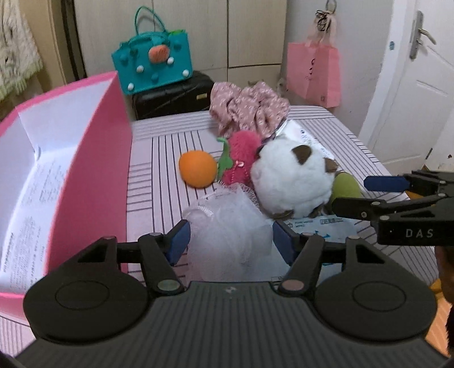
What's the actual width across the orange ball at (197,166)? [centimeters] 4.1 cm
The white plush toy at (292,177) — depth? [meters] 0.173 m
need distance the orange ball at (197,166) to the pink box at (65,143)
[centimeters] 25.0 cm
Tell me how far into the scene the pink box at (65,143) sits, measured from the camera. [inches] 10.8 in
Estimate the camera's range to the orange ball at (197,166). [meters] 0.222 m
